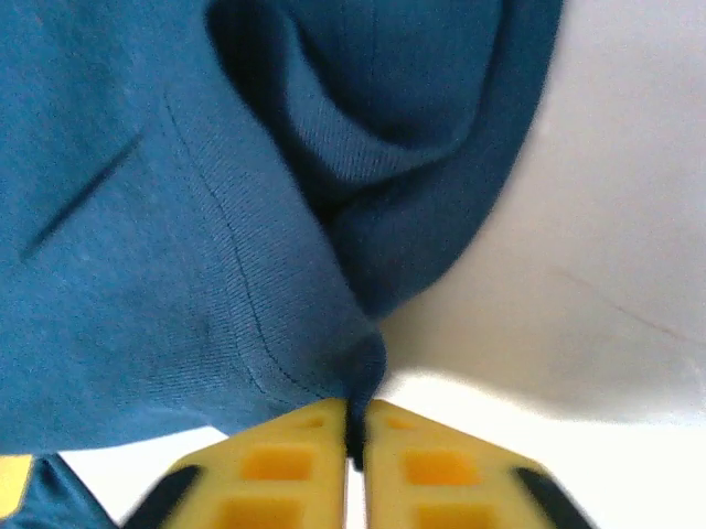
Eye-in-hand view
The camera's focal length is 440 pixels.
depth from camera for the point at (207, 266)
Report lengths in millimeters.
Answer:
101 millimeters
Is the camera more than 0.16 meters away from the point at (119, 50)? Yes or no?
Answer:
no
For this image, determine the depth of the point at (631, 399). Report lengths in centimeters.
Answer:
7.9 centimeters
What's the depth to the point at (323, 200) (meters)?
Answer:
0.092 meters
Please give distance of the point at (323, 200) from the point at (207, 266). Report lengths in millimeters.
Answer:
32 millimeters
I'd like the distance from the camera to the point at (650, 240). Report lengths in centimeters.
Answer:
6.6 centimeters
